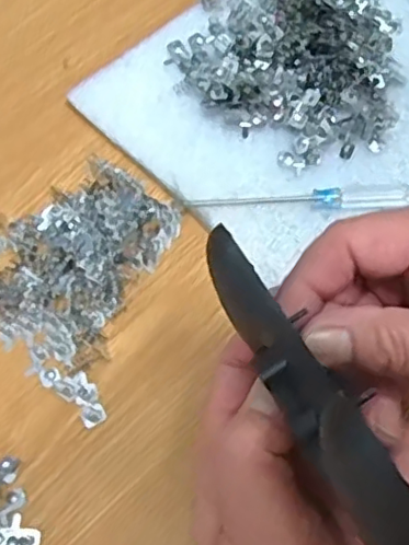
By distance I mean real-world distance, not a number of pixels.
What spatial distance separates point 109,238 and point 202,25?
0.136 metres

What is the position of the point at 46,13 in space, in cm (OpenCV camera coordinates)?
(-8.8, -14.9, 40.1)

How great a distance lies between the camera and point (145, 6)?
0.400 metres

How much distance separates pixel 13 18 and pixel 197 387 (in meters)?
0.244

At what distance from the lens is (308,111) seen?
0.335m

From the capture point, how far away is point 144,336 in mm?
319

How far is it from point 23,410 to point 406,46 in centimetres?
27.4

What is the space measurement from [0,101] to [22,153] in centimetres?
3.6

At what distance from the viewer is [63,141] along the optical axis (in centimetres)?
36.7

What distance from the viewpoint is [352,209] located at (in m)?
0.318

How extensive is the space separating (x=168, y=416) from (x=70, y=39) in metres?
0.225

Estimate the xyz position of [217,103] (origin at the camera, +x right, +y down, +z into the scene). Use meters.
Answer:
(0.008, -0.088, 0.345)

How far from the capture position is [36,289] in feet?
1.079

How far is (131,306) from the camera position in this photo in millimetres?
325

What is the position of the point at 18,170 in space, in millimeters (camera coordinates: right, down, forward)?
(-95, -53, 365)

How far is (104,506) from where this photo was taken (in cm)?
29.4

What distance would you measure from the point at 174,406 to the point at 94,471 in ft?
0.145

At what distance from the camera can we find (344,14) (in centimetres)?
34.3
